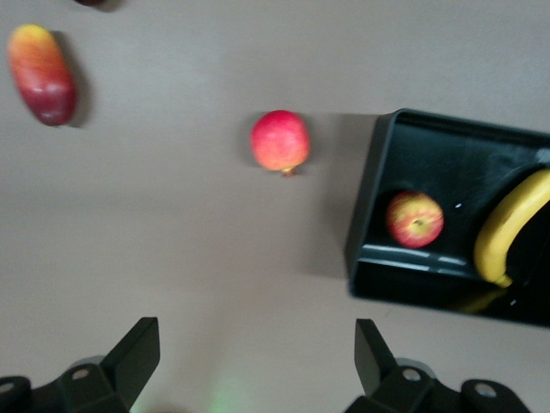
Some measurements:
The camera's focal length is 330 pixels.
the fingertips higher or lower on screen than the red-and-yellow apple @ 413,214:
lower
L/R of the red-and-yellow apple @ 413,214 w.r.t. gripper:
right
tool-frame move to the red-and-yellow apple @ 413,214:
0.187 meters to the right / 0.033 meters up / 0.272 meters forward
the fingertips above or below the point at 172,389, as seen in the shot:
above
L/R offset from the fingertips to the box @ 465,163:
0.280 meters to the right
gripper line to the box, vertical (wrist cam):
0.102 meters up
